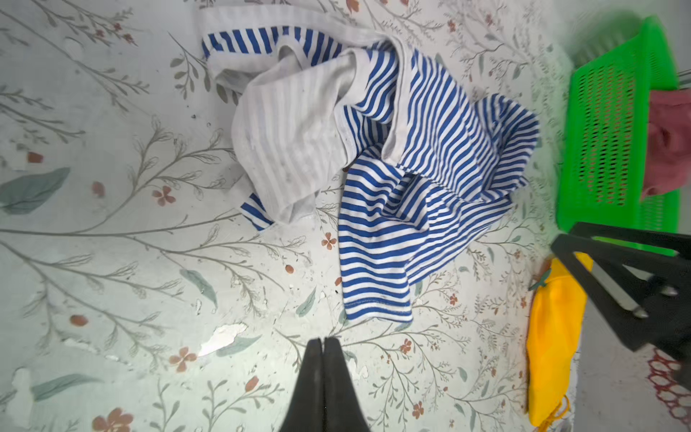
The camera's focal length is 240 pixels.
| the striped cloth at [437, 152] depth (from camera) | 234 millimeters |
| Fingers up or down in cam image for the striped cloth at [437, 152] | up |
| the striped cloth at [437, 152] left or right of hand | right |
